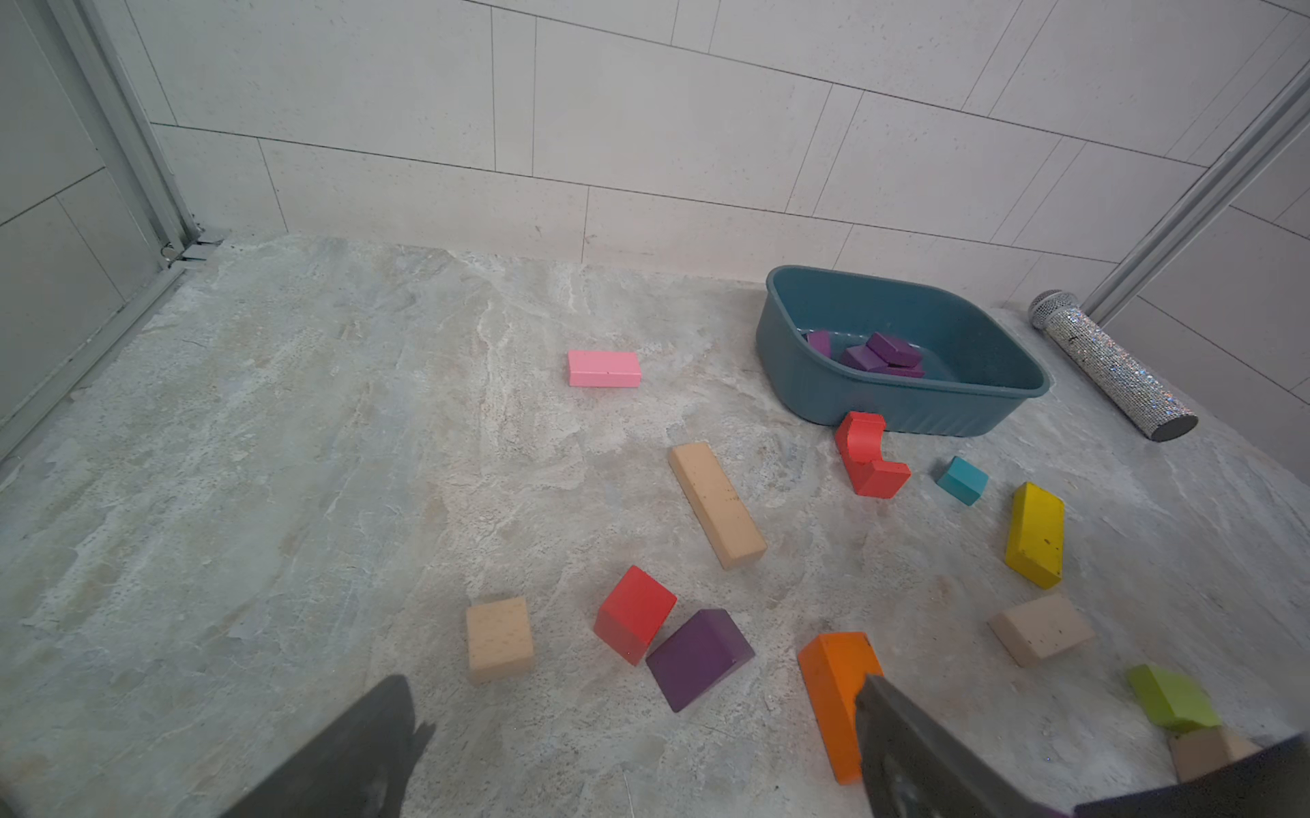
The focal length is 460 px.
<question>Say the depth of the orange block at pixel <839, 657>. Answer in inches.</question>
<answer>About 9.4 in.</answer>
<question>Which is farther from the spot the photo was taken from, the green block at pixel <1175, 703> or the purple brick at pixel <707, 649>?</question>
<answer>The green block.</answer>
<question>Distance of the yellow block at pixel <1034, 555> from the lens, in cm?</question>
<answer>About 32.5 cm.</answer>
